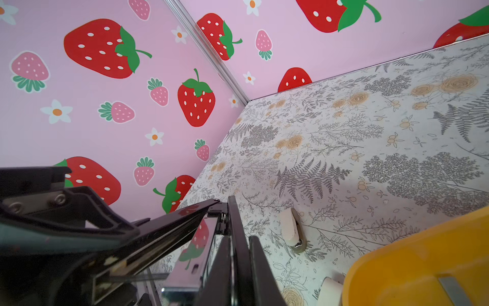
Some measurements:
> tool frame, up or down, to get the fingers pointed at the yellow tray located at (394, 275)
down
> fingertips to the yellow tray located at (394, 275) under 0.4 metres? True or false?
true
